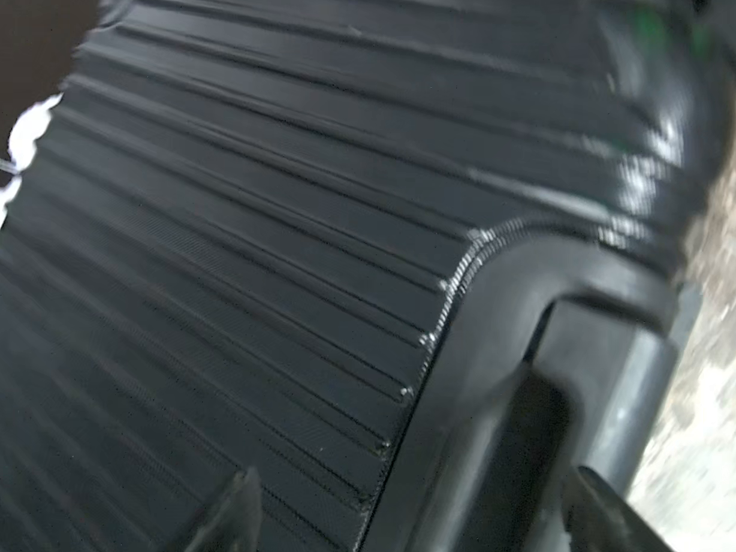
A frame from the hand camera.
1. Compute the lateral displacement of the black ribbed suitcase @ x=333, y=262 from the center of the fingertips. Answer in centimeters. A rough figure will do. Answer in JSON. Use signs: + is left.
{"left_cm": 3}
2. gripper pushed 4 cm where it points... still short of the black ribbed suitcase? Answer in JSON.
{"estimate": true}
